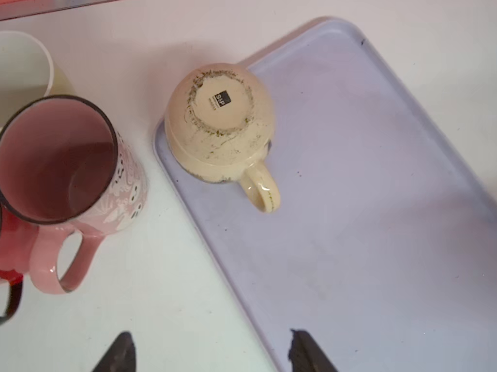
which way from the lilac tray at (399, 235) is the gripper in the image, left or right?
left
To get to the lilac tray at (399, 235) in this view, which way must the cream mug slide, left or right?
right
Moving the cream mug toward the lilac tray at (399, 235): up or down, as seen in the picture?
down
